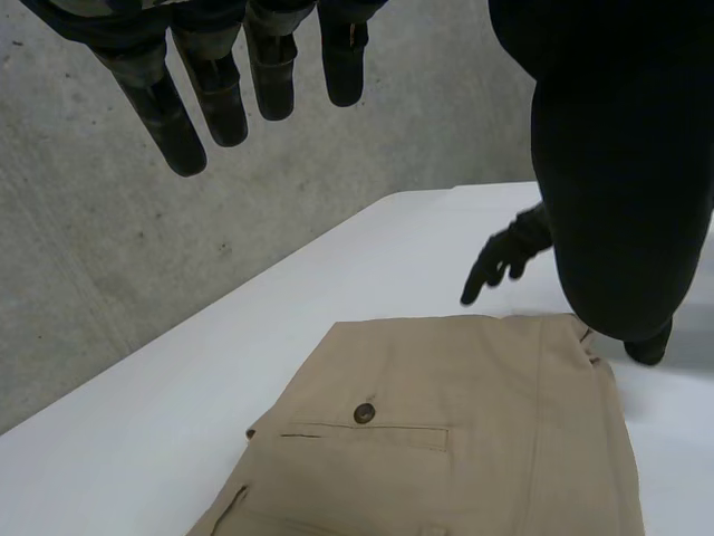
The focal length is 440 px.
What is the distance between the camera and the trousers at pixel <469, 437>?
0.301 metres
What is the distance between the camera and the point at <643, 421>?
0.293 metres
What is the distance between the camera and the point at <378, 161>?
1.006 metres
What is the distance between the camera and the point at <591, 342>?
0.367 metres
